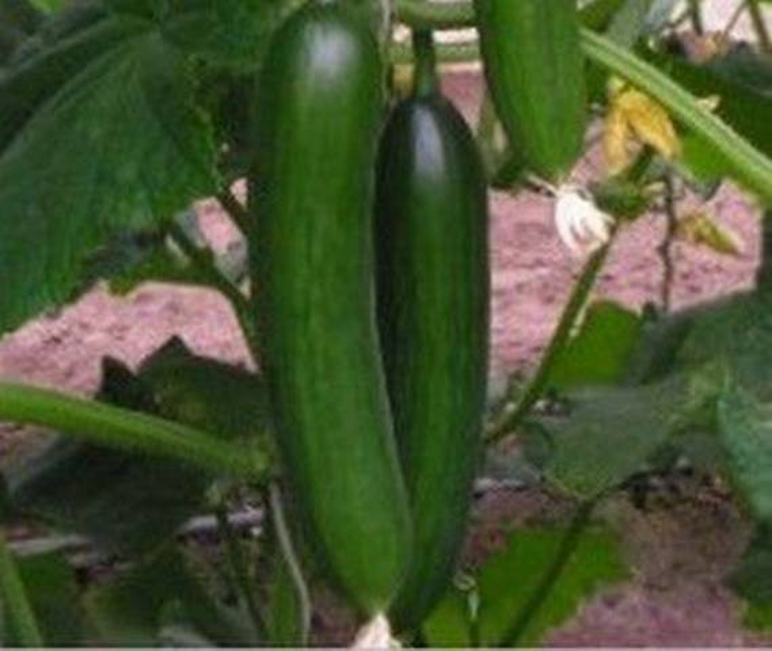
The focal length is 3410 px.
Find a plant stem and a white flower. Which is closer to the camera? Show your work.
Plant stem: pixel (554, 347), depth ~ 131.7 cm
White flower: pixel (581, 220), depth ~ 101.0 cm
Depths: 101.0 < 131.7
Answer: white flower
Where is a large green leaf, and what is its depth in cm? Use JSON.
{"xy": [611, 436], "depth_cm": 124.5}
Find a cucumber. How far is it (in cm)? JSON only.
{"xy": [433, 326], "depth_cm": 104.6}
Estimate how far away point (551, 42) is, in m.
1.00
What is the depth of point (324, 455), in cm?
99.8
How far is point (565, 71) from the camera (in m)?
1.00
